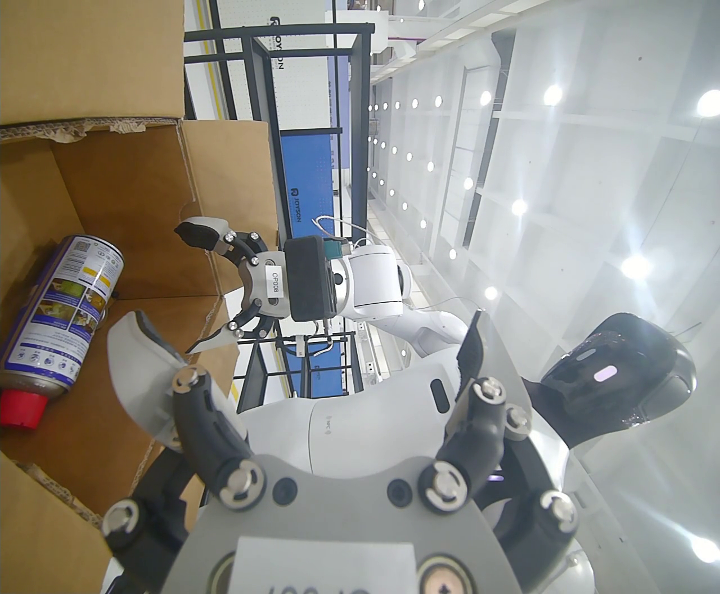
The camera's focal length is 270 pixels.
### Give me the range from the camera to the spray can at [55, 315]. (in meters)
0.227

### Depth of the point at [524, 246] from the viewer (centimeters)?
409.7

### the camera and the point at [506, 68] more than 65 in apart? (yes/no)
yes

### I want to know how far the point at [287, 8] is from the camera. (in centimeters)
210.3

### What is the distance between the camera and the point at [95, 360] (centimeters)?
28.2

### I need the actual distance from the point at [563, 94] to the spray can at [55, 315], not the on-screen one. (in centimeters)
515.2

